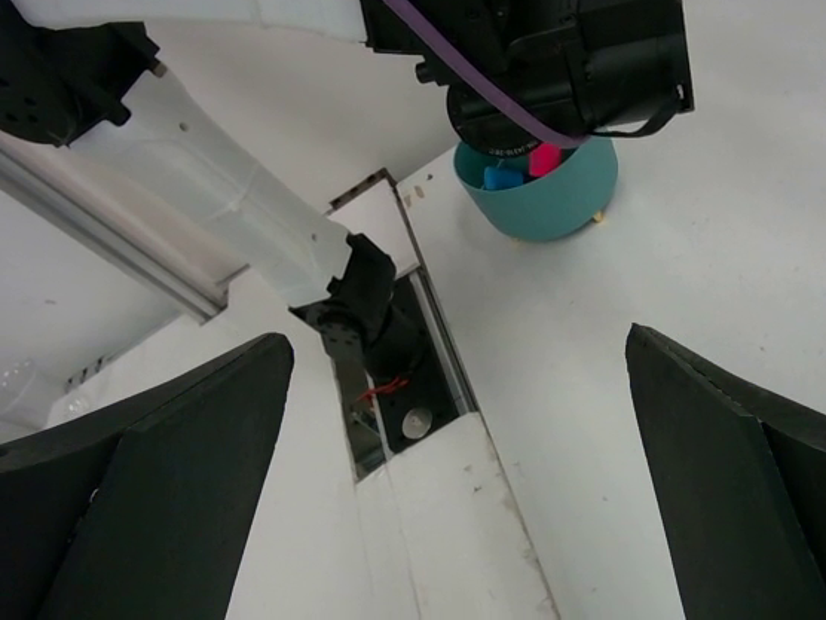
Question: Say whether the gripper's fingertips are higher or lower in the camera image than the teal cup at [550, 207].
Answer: In the camera image, the gripper's fingertips appear lower than the teal cup at [550, 207].

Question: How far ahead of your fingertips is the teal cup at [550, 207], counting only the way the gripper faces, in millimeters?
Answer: I'd say 301 millimeters.

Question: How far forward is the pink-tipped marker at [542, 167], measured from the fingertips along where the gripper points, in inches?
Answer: About 12.4 inches, forward only.

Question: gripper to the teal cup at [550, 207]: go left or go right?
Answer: right

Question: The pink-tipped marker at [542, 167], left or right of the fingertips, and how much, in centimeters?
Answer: Something like 6.3 centimeters to the right.

